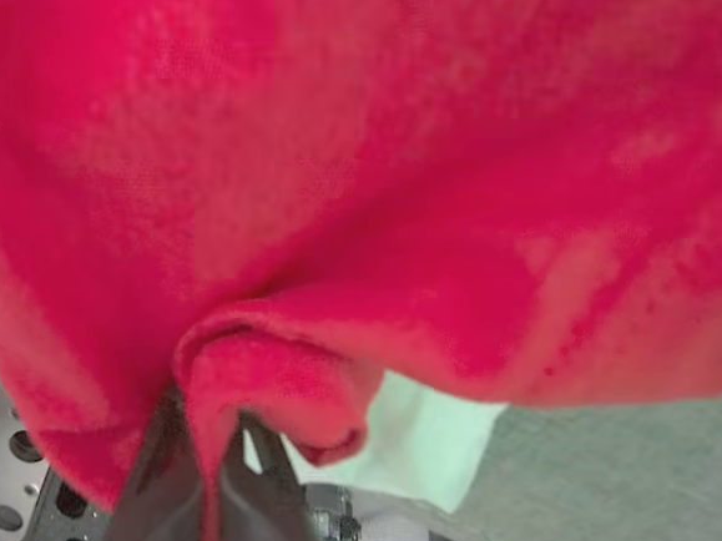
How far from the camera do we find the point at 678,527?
137mm

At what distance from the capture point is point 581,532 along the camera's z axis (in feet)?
0.459

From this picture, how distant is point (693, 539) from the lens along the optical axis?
13.8cm

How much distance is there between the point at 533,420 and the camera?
128 mm

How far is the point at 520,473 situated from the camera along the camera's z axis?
0.441 ft

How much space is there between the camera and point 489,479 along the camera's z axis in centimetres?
13.6
